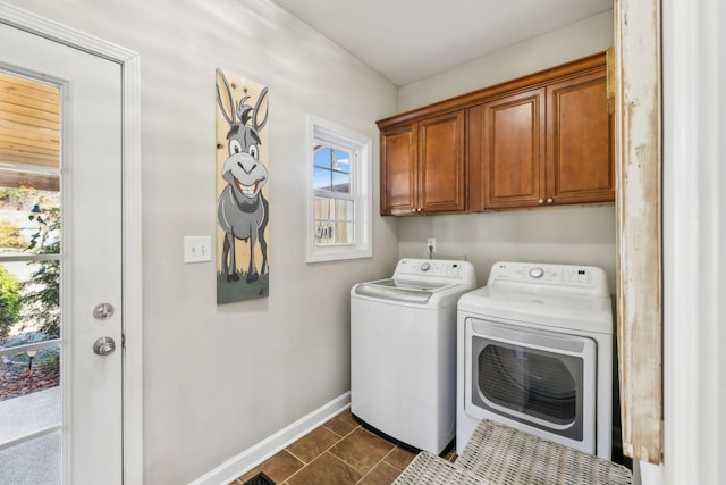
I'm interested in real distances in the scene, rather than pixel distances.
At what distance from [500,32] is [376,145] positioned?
3.93 feet

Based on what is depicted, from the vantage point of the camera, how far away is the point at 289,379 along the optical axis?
203 centimetres

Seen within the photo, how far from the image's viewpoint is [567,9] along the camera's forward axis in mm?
2008

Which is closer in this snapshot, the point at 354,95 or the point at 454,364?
the point at 454,364

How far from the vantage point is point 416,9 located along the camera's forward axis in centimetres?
198

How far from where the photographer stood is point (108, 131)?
129cm

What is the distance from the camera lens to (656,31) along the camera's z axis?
0.31 metres

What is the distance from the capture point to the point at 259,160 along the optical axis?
1820mm

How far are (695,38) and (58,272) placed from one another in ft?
5.67

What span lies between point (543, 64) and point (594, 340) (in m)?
1.93

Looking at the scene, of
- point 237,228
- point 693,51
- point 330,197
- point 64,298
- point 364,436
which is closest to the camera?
point 693,51

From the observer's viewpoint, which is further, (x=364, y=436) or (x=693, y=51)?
(x=364, y=436)

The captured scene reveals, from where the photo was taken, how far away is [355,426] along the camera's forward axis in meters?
2.20

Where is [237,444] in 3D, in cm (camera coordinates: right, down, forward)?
(-70, 114, 176)

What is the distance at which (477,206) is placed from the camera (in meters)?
2.27

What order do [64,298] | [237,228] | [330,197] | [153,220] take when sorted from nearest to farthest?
[64,298] < [153,220] < [237,228] < [330,197]

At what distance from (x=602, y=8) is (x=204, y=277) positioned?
290 cm

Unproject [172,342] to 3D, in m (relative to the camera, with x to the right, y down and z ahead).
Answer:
(-0.91, 0.48, 1.49)

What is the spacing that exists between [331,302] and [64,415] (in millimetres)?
1464

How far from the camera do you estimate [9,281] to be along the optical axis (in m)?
1.10

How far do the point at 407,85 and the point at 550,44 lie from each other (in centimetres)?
118

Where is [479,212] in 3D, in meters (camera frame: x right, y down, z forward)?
(0.94, -0.24, 2.52)

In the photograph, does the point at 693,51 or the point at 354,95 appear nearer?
the point at 693,51
